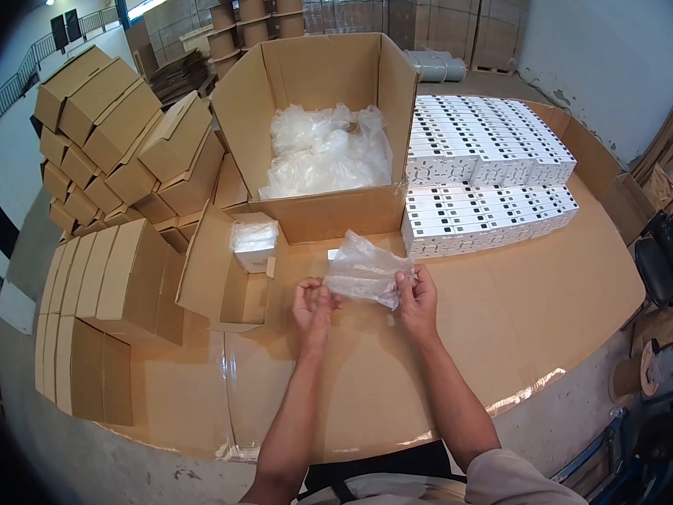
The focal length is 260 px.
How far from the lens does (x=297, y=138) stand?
21.88 inches

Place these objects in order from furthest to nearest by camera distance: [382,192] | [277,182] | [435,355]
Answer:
[277,182] > [382,192] > [435,355]

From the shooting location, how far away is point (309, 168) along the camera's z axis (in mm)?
569

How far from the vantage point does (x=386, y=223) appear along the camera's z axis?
549mm

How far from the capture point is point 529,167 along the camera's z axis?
1.580 feet

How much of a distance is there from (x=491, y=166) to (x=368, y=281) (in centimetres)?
37.9

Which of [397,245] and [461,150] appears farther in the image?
[397,245]

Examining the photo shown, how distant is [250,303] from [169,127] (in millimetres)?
398

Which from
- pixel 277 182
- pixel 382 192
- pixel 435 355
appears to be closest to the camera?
pixel 435 355

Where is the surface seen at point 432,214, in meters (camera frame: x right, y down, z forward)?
(0.196, -0.077, 0.498)

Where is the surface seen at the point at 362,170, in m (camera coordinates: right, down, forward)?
(0.054, -0.176, 0.536)

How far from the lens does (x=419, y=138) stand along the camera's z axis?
0.498 metres

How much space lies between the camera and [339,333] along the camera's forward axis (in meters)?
0.474

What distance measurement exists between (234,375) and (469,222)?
22.37 inches

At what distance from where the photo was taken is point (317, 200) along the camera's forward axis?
0.471m

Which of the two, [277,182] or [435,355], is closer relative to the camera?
[435,355]

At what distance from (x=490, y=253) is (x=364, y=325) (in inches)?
13.55

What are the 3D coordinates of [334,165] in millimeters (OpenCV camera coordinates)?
(-7, -190, 546)

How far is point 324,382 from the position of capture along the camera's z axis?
426 millimetres

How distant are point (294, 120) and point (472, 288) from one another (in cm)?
54.6

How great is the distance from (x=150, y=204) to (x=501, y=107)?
1.012 m

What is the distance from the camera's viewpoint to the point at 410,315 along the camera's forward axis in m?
0.387
